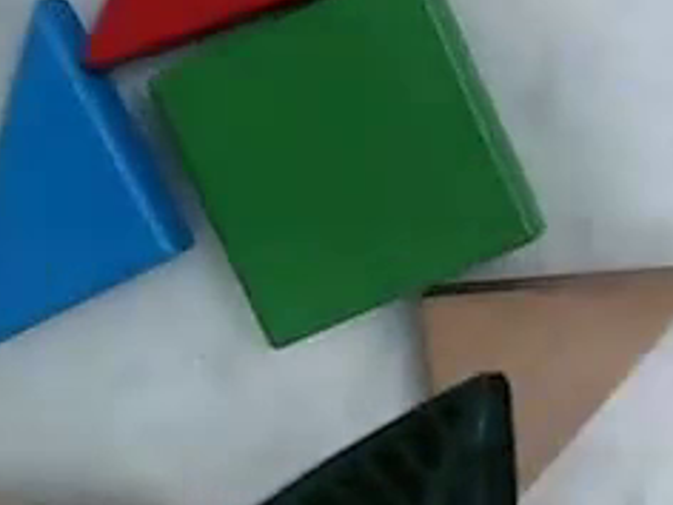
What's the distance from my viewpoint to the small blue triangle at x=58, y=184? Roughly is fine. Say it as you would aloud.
Sixteen centimetres.
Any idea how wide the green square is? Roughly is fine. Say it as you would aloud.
Four centimetres.
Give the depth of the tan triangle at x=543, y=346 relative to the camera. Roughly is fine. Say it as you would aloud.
Sixteen centimetres.
